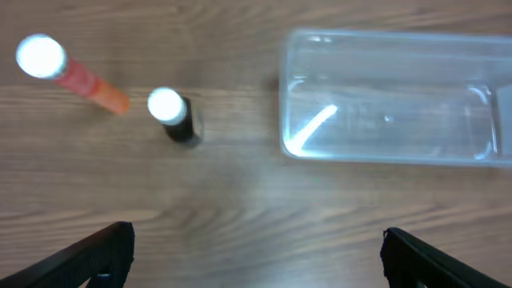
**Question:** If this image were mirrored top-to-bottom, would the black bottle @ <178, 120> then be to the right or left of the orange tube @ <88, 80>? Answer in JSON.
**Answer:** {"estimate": "right"}

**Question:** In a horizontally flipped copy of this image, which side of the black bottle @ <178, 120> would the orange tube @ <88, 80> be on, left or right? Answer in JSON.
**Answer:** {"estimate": "right"}

